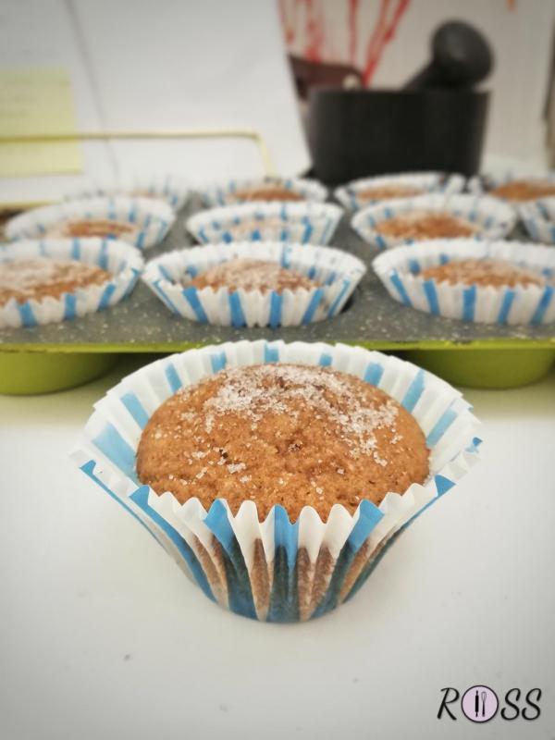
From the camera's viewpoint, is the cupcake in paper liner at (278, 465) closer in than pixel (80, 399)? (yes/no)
yes
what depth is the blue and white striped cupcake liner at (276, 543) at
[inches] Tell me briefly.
About 6.5 inches from the camera.
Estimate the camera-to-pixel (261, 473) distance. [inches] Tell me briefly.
It's roughly 6.9 inches from the lens.
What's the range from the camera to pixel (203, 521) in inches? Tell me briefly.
I'd estimate 6.3 inches.
